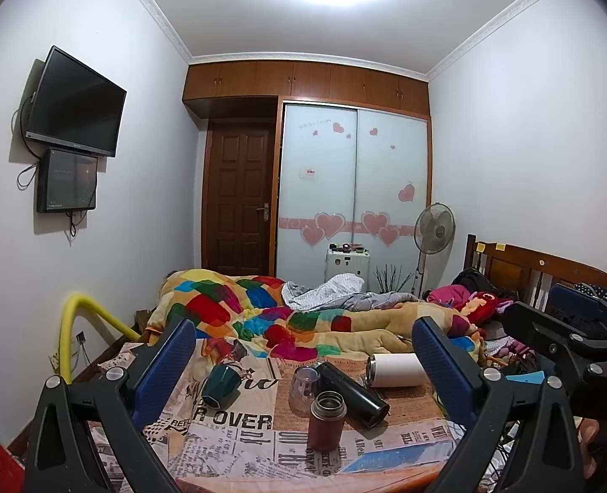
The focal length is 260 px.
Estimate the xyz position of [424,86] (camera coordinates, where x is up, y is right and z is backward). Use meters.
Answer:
(1.744, 1.326, -2.210)

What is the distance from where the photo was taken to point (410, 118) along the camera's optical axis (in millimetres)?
2284

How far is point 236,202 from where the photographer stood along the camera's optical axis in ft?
9.745

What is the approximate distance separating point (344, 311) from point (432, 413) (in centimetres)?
66.1

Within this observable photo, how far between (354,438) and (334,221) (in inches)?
84.30

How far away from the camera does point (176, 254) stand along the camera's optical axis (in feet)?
8.158

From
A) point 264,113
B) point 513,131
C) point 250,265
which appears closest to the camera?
point 513,131

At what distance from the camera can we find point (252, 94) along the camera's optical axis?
85.67 inches

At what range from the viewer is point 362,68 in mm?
2157

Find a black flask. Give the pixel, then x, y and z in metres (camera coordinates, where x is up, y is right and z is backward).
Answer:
(352,393), at (-0.299, 0.099, -0.460)

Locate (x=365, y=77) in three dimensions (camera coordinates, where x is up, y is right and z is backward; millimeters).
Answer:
(1709, 624, -2175)

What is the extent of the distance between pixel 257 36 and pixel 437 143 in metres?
2.015

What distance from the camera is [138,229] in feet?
5.637

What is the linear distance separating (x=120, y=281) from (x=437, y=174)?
287.5 centimetres

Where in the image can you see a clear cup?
(303, 389)

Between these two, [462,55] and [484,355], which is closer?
[484,355]

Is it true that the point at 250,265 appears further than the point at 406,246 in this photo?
Yes

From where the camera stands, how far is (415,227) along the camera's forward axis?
1.944m

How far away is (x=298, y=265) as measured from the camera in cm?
247.9

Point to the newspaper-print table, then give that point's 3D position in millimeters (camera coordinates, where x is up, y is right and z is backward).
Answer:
(236, 437), at (-367, -128, -385)

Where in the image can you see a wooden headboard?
(535, 269)

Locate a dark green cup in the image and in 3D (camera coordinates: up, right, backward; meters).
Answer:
[219,385], at (-0.291, -0.176, -0.468)

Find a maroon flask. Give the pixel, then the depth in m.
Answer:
[325,421], 0.340 m
